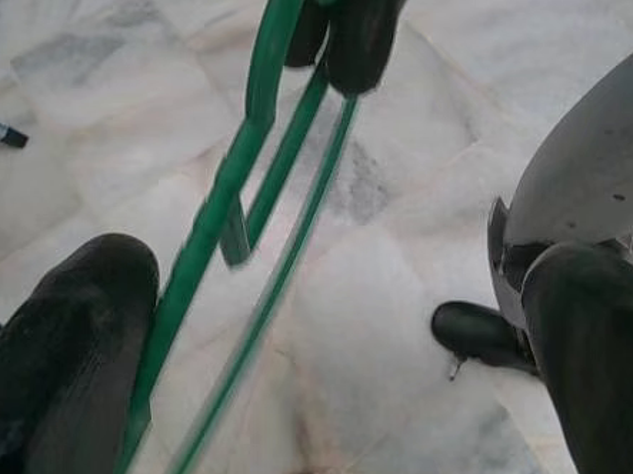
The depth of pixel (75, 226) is 839 millimetres.
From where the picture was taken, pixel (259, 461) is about 685 millimetres away.
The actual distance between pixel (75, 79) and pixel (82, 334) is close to 976 millimetres.
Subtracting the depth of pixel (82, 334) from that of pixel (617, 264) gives 21 millimetres.
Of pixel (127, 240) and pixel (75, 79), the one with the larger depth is pixel (75, 79).
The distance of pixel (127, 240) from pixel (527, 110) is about 866 millimetres.
